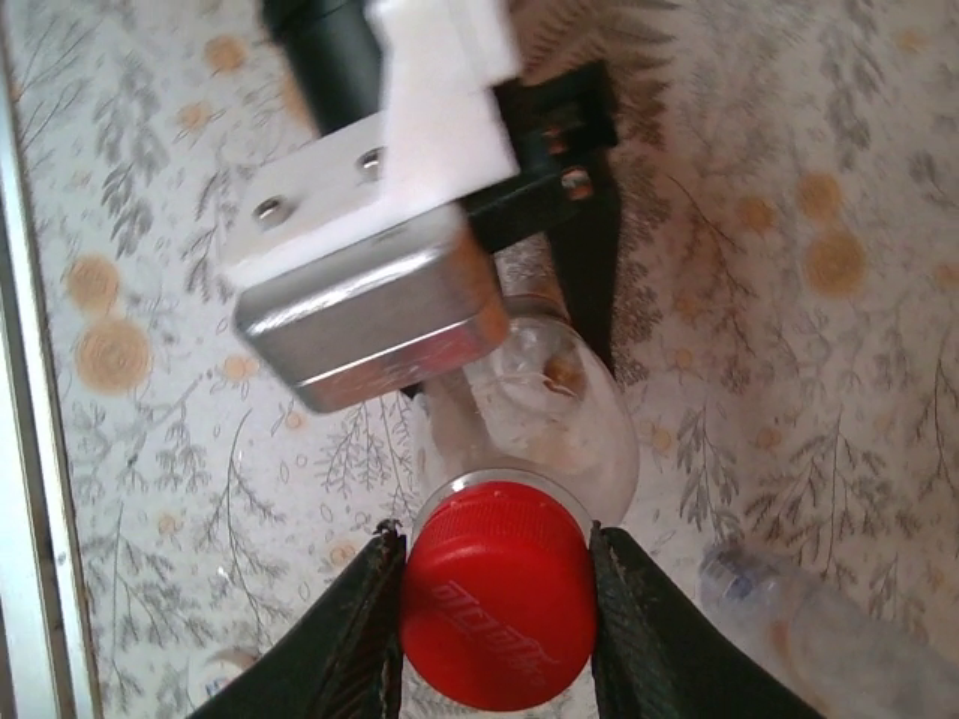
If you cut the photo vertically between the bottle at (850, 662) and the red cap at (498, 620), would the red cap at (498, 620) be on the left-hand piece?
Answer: yes
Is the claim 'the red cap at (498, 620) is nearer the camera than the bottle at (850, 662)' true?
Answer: yes
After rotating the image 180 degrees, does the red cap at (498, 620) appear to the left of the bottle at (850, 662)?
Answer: no
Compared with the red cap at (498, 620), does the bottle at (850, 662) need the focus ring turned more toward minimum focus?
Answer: no
